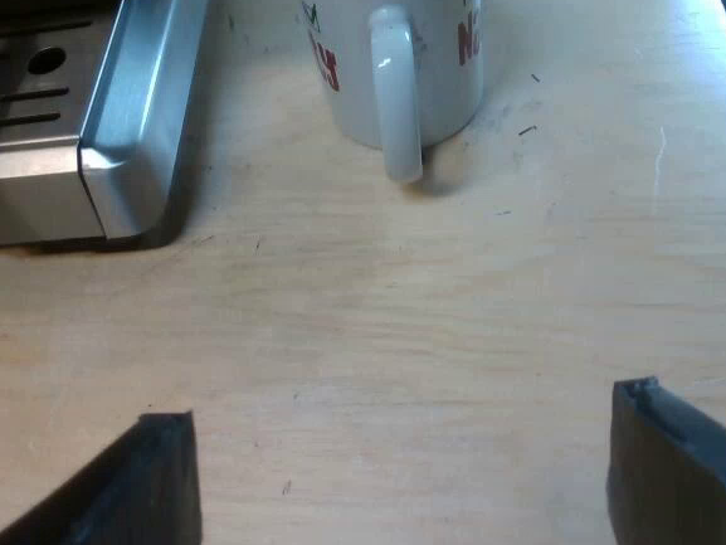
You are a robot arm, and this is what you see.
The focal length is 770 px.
Determine the additional camera distance of point 251,142 over point 63,191.
2.5 inches
checking depth order, point 302,237 or point 437,394 nearer the camera?
point 437,394
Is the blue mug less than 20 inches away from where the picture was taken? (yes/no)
There isn't a blue mug in this view.
Of the white mug and point 725,111, which is a longer way from the camera?
point 725,111
